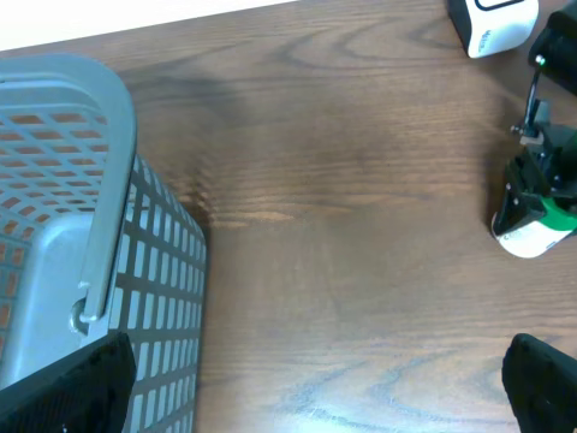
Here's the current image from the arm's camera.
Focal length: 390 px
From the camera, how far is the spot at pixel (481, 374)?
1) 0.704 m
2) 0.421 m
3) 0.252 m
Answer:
2
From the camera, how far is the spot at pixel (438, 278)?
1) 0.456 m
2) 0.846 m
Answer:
1
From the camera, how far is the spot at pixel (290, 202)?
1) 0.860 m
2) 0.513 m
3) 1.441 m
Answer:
2
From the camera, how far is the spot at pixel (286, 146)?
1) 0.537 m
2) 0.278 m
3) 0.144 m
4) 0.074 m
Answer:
1
